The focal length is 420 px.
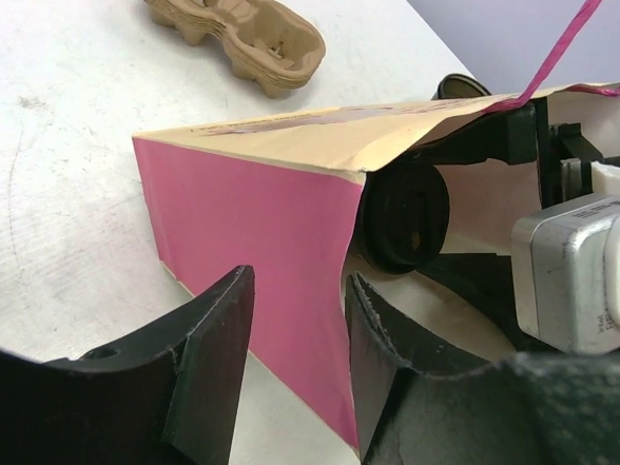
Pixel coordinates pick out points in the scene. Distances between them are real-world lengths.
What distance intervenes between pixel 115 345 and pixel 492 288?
0.672 feet

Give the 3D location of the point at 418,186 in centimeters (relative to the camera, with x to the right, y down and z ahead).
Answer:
(7.1, -3.0, 27.2)

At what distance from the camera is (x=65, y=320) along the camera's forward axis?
31.1 cm

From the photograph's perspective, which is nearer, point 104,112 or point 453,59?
point 104,112

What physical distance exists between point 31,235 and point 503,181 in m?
0.352

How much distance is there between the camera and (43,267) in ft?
1.050

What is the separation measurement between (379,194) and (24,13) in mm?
407

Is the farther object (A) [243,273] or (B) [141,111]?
(B) [141,111]

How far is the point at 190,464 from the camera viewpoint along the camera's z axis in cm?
7.9

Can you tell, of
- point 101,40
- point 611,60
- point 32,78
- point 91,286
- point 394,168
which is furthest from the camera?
point 611,60

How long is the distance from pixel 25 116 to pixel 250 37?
245 millimetres

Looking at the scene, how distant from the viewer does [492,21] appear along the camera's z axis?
69.0 cm

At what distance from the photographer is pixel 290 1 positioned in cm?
58.3

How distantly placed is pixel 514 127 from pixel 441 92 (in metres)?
0.328

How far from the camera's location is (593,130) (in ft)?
0.739

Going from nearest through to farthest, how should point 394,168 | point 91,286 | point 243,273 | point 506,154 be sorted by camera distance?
point 243,273
point 506,154
point 394,168
point 91,286

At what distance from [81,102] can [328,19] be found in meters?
0.373

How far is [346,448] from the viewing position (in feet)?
1.163

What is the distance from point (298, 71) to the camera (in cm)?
44.3

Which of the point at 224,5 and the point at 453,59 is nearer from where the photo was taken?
the point at 224,5

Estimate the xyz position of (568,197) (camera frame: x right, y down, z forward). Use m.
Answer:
(0.110, -0.015, 0.173)

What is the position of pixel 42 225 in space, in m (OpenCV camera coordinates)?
(-0.216, -0.006, 0.333)

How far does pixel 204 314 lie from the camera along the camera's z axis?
0.098 metres
